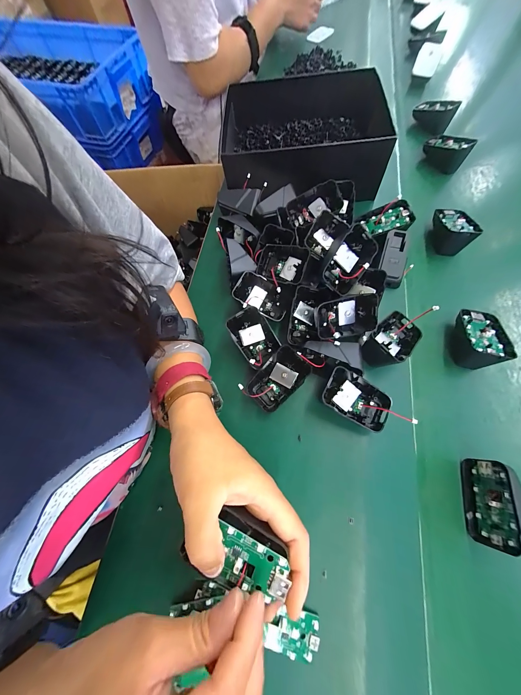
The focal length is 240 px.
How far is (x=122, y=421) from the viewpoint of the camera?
0.594ft

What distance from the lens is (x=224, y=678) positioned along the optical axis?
115 mm

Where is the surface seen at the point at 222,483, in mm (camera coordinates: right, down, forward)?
(-25, 89, 159)

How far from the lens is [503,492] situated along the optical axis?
214 millimetres

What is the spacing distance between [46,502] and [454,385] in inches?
15.26

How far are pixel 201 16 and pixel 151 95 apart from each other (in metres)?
0.53

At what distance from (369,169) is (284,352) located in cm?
29.3

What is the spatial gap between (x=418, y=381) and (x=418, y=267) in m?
0.16

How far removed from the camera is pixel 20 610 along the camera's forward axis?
175mm

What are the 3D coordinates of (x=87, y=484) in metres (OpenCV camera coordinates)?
(-0.125, 0.099, 0.177)

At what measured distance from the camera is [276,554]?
159 millimetres

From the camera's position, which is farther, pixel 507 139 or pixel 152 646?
pixel 507 139

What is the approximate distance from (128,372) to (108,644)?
152 millimetres

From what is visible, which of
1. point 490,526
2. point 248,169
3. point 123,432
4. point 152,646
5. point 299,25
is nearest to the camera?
point 152,646

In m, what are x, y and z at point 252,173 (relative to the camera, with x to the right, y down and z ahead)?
(-0.012, -0.243, 0.340)

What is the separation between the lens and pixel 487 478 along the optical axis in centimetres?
22.7

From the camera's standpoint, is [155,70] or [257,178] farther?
[155,70]

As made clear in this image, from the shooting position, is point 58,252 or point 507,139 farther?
point 507,139

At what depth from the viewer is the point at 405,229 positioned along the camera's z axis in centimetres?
31.5

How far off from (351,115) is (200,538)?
0.60m

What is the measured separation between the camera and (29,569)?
0.523ft

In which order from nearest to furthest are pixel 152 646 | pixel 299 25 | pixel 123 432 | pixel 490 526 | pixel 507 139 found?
1. pixel 152 646
2. pixel 123 432
3. pixel 490 526
4. pixel 299 25
5. pixel 507 139

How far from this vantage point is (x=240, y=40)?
0.53 m
